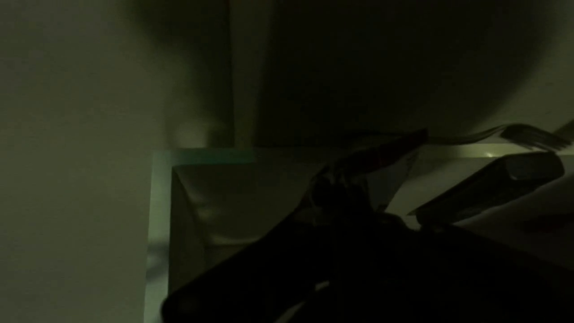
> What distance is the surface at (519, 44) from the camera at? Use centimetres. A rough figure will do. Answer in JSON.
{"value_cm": 17}
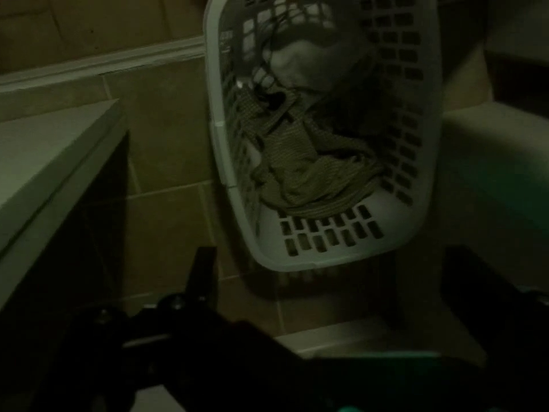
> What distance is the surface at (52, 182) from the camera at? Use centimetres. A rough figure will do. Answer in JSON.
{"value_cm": 51}
